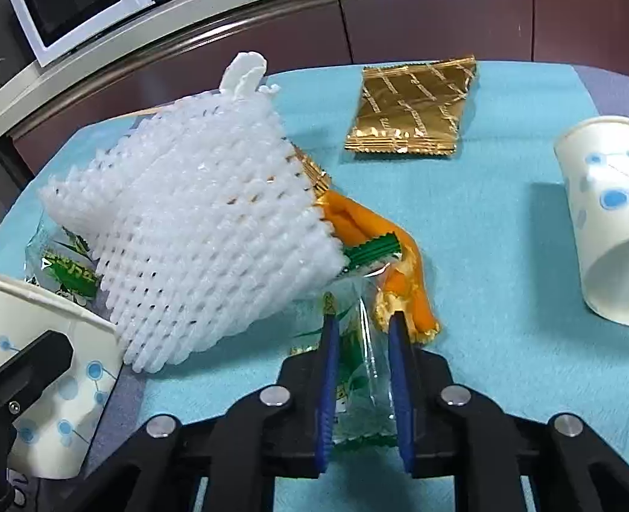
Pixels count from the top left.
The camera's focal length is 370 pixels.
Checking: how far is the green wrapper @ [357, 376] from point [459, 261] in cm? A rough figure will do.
About 7 centimetres.

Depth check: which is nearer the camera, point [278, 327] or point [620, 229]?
Point [620, 229].

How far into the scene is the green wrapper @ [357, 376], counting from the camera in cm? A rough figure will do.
About 11 centimetres.

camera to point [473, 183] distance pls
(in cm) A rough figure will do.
About 17 centimetres.

